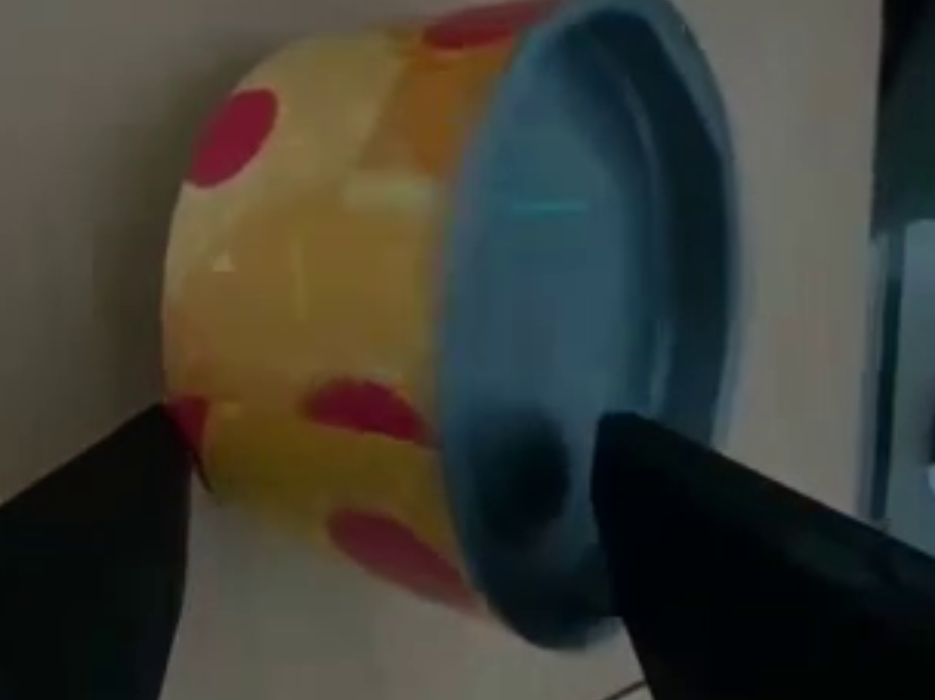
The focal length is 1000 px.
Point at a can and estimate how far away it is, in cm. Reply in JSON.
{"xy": [455, 254], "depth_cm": 8.3}
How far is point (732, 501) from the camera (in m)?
0.083
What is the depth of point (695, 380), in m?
0.122
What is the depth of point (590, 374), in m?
0.113
